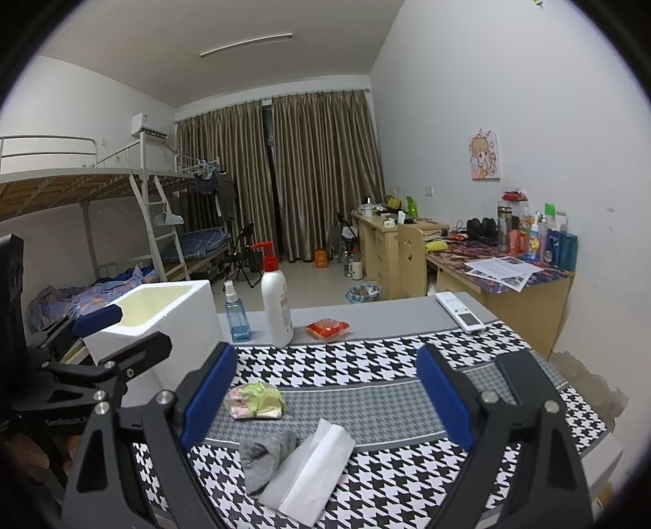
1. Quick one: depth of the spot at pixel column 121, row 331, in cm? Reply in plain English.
The range from the camera to the spot at pixel column 121, row 331 is 20.9 cm.
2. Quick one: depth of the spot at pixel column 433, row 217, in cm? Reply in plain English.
The range from the camera to the spot at pixel column 433, row 217 is 209.4 cm.
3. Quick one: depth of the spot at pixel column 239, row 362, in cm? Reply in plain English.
The range from the camera to the spot at pixel column 239, row 362 is 41.9 cm.
